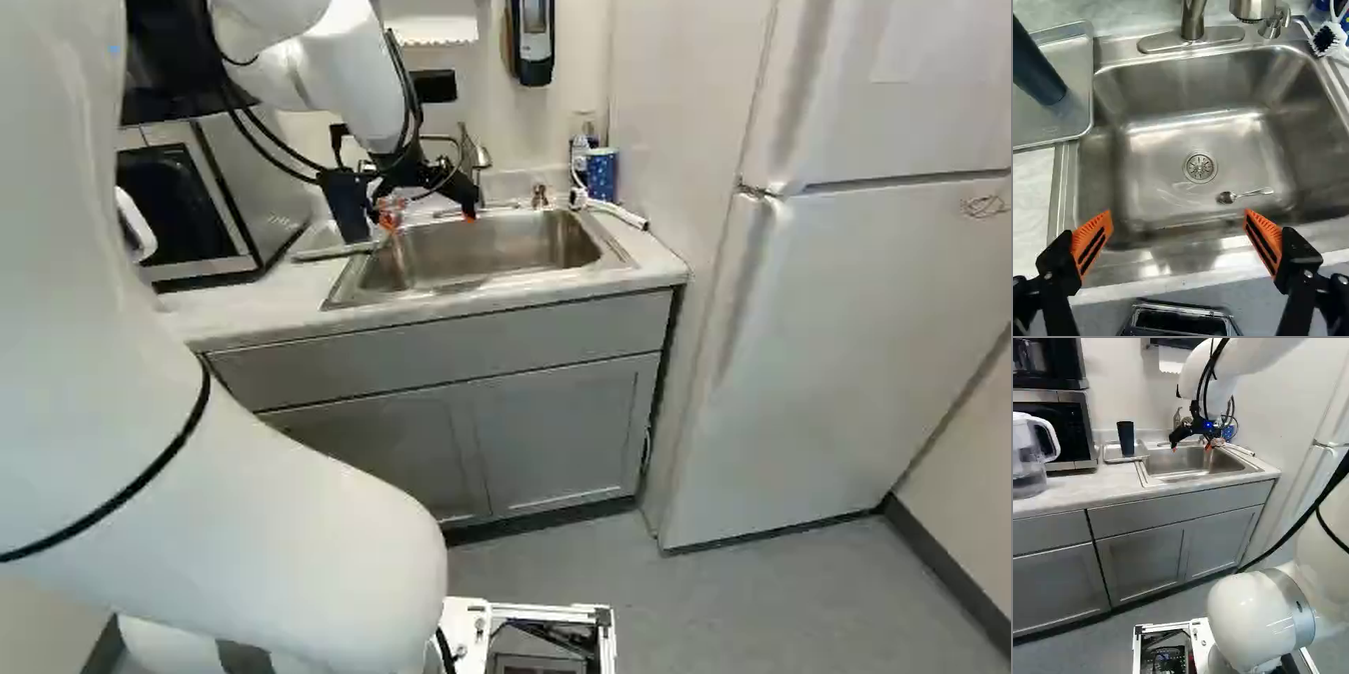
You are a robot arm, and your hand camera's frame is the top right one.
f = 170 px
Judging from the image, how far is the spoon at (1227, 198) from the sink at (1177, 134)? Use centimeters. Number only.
26.3
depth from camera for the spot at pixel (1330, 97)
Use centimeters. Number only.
36.9
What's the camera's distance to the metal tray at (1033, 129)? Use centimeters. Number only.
34.0
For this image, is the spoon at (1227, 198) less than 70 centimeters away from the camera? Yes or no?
Yes
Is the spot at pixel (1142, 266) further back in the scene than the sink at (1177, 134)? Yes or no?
No
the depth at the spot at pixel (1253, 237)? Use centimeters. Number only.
15.9
